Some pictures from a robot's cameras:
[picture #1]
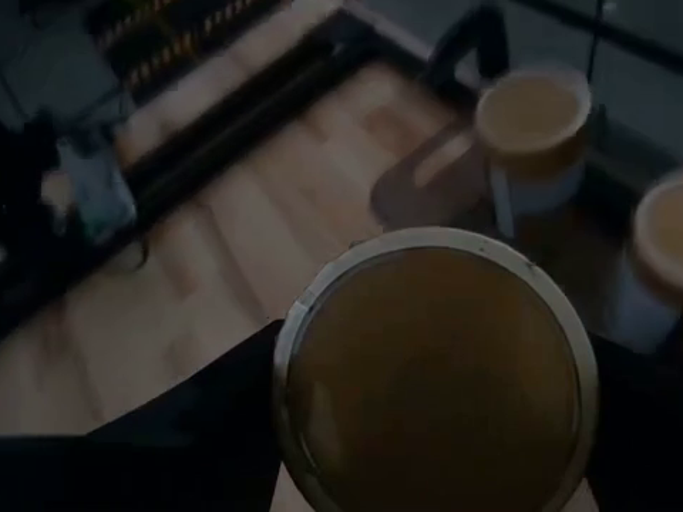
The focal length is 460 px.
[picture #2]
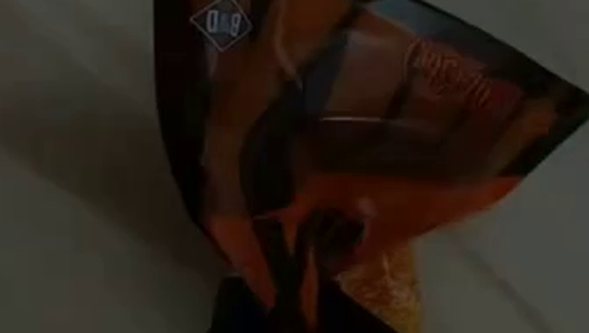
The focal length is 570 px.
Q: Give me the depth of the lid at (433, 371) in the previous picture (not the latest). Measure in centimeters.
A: Maybe 8.0 centimetres.
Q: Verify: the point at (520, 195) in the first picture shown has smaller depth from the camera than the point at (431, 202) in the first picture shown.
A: Yes
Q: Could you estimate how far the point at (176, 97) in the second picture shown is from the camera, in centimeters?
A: Roughly 9.5 centimetres.
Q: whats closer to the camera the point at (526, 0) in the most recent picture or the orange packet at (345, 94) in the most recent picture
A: The orange packet at (345, 94) in the most recent picture is closer.
